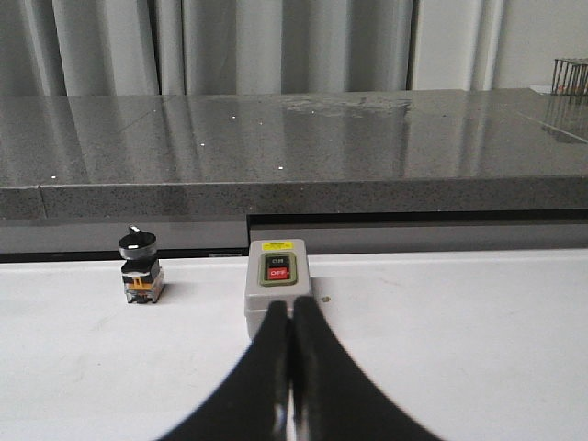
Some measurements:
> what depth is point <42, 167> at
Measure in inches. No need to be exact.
22 in
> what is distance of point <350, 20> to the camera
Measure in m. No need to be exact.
1.01 m
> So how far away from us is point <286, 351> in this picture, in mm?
86 mm
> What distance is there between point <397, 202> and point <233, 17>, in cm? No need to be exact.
75 cm
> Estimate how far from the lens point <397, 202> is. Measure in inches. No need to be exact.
20 in
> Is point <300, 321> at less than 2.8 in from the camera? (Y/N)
N
